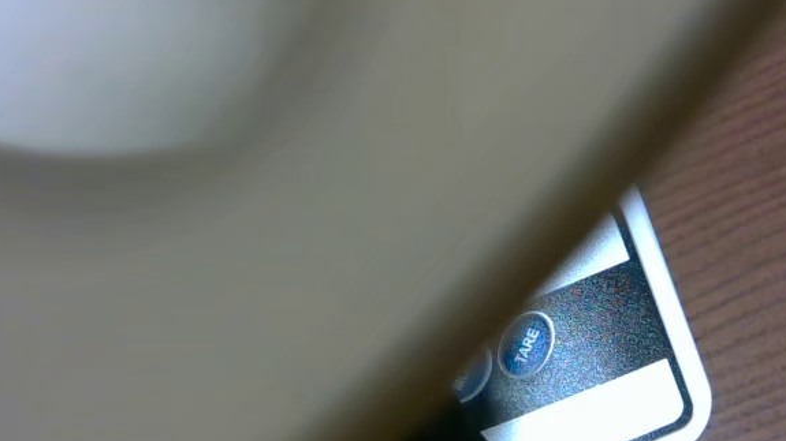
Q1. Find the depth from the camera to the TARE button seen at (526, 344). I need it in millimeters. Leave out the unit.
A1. 94

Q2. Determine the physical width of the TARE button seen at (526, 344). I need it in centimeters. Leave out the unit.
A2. 1.1

